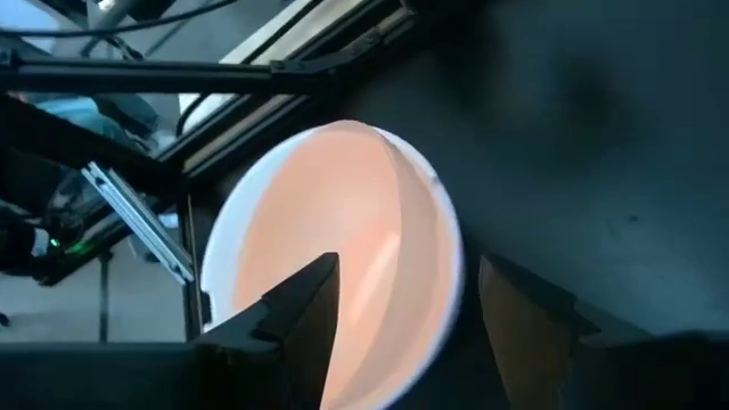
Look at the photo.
Tell me whether the spot at x=541, y=328 is closer to the camera than the spot at x=202, y=185. True or false? Answer: True.
Tell me whether the spot at x=316, y=378 is closer to the camera than the spot at x=619, y=19. True or false? Answer: True.
Tell me whether the spot at x=296, y=235 is closer to the camera than the spot at x=425, y=245. True or false? Answer: False.
Taking depth into account, what's the distance between the spot at x=316, y=378 and the spot at x=362, y=59? Answer: About 13.5 inches.
Estimate the camera's range to the spot at x=362, y=59. Answer: About 14.5 inches.
Estimate the true distance between the spot at x=296, y=235 and the spot at x=541, y=328. Answer: About 9.1 inches.
